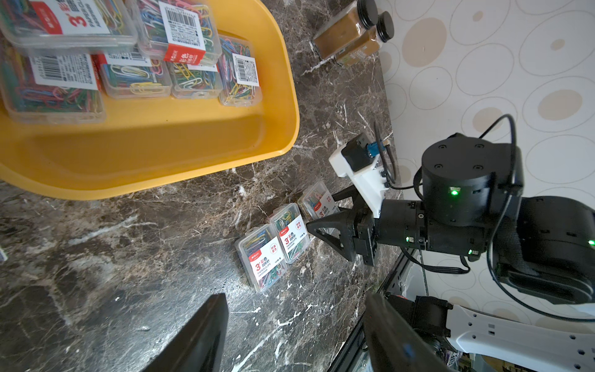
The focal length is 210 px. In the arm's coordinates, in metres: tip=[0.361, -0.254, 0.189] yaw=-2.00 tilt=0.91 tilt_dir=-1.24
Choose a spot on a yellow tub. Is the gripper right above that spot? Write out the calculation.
Yellow tub: pixel (164, 141)
Where the gripper would land: (183, 250)
Gap right in the image ~ -0.025 m
Gap up in the image ~ 0.105 m
Image right, in the arm's axes = (cos(yaw), sin(yaw)) = (cos(-2.00), sin(-2.00)) = (-0.416, -0.909)
Image up, in the arm's axes = (-sin(yaw), cos(yaw)) = (0.909, -0.416)
Move = gap right * image right + gap up * image up = -0.025 * (-0.416, -0.909) + 0.105 * (0.909, -0.416) = (0.106, -0.021) m
New position = tip + move = (0.361, -0.254) + (0.106, -0.021) = (0.467, -0.275) m
Length of the move = sqrt(0.106**2 + (-0.021)**2) = 0.108 m
Lined up (within 0.02 m)? 0.108 >= 0.02, so no
